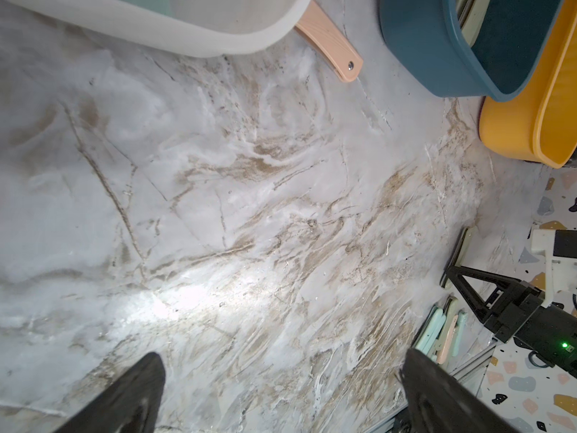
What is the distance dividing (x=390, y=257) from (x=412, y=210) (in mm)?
60

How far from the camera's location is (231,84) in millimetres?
164

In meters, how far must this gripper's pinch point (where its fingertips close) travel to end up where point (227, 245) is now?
0.111

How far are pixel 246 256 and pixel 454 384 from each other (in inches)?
6.04

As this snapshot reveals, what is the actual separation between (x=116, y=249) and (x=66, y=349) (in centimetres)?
6.9

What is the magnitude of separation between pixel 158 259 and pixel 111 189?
51mm

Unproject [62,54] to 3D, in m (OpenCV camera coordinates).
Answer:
(-0.112, -0.075, 0.120)

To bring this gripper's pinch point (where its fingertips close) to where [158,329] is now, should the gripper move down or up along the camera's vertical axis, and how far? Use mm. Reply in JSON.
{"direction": "down", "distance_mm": 26}

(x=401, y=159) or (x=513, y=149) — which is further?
(x=513, y=149)

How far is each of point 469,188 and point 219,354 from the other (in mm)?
388

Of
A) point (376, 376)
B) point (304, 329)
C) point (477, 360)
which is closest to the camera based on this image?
point (304, 329)

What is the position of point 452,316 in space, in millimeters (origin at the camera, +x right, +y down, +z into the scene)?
(284, 163, 423)

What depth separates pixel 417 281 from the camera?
0.352 m

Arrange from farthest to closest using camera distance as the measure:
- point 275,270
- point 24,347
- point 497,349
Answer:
point 497,349 → point 275,270 → point 24,347

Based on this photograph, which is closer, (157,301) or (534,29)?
(157,301)

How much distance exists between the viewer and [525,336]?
0.302 metres

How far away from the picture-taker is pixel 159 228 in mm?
161

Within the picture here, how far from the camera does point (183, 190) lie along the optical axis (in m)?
0.164

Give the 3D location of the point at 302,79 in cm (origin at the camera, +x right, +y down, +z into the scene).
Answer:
(1.0, -9.7, 18.9)

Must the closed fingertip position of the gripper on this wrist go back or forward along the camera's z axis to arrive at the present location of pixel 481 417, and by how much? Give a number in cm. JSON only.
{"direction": "back", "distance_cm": 3.2}

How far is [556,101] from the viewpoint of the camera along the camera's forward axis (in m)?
0.355

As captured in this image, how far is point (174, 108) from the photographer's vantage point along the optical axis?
15.0 cm

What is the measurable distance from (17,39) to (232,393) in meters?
0.273

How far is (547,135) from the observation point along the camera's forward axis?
0.357m

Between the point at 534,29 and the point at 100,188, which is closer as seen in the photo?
the point at 100,188

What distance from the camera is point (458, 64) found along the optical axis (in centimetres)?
18.8

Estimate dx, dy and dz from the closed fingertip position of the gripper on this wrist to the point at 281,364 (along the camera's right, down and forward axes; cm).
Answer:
(-0.6, 9.4, 15.9)
